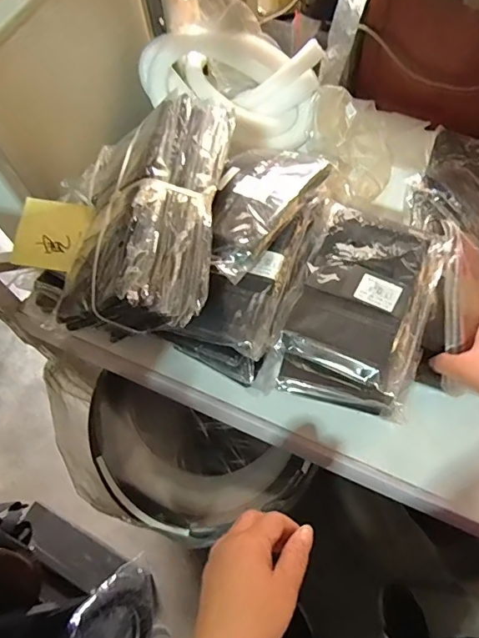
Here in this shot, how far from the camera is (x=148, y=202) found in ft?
1.553

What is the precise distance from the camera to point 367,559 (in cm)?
108.6

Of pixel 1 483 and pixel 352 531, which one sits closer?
pixel 352 531

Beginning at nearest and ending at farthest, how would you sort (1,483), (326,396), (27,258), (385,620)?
(326,396) → (27,258) → (385,620) → (1,483)

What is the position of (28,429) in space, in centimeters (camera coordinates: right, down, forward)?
(-57.5, 30.0, 130.5)

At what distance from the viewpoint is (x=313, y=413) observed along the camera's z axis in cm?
55.1

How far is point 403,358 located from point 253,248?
0.614 feet

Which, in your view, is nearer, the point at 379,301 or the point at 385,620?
the point at 379,301

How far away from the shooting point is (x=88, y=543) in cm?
114.1

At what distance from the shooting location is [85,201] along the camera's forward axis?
573 millimetres

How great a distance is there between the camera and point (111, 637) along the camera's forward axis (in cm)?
105.0

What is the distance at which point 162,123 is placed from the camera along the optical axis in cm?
51.2

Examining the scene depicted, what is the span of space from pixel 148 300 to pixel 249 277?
115mm

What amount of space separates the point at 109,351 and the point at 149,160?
23.8cm

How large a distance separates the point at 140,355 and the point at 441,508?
1.262ft

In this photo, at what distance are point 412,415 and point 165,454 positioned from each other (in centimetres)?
43.9

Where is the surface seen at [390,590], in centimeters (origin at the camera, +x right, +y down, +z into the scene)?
(33.1, 59.9, 104.4)

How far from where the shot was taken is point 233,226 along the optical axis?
518 mm

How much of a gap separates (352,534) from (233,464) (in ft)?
1.186

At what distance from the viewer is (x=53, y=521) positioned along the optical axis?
1150 millimetres

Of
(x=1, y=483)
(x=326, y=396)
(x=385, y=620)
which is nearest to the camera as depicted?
(x=326, y=396)

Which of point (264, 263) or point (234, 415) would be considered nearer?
point (264, 263)

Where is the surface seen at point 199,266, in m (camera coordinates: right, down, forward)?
(-0.040, -0.051, 0.466)
